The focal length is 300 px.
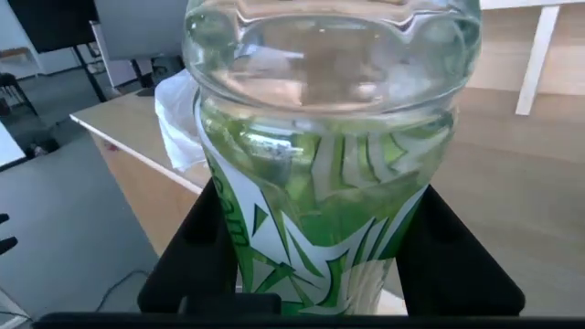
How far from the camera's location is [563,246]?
27.3cm

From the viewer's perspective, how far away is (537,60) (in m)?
0.422

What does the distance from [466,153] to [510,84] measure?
0.252m

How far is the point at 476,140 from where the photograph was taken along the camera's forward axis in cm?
43.1

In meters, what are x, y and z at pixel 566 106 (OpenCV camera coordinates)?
(0.421, -0.089, 0.454)

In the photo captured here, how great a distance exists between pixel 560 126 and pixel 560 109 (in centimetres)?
5.4

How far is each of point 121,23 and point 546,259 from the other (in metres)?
1.275

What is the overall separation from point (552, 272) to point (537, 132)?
0.797 ft

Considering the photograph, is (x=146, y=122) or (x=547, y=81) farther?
(x=146, y=122)

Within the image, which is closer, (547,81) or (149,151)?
(547,81)

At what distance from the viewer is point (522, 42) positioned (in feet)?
1.666

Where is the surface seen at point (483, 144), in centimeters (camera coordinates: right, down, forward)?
(27.2, -2.7, 41.9)

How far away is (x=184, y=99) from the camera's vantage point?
22.44 inches

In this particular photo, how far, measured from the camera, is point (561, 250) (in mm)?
270

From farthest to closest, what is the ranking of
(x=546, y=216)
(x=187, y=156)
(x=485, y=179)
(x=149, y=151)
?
(x=149, y=151) → (x=187, y=156) → (x=485, y=179) → (x=546, y=216)

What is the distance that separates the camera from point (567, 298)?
238 millimetres

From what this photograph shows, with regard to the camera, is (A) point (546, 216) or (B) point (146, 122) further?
(B) point (146, 122)

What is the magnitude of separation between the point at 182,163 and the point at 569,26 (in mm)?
615

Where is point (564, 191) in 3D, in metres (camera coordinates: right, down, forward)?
(0.297, 0.030, 0.323)

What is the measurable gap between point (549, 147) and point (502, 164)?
7.2 cm

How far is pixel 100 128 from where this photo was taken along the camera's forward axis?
773mm

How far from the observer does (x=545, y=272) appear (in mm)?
257

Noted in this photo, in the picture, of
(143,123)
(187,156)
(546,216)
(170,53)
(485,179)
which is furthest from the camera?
(170,53)
